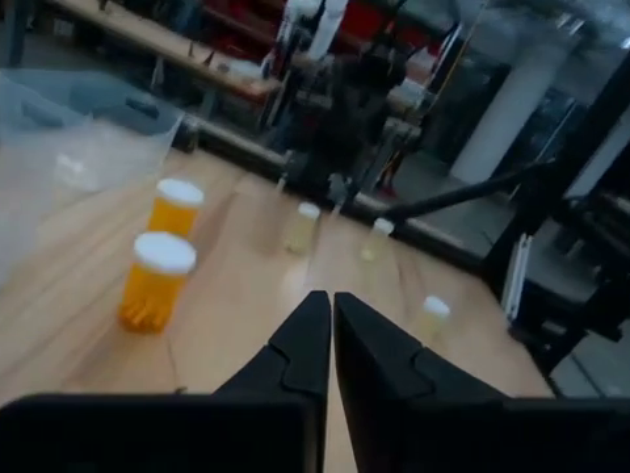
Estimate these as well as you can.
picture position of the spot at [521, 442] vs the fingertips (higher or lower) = lower
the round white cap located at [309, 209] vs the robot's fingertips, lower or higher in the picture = higher
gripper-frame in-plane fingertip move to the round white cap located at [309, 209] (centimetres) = 0.4 to the right, 8.9 down
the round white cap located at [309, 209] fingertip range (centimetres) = 42.3
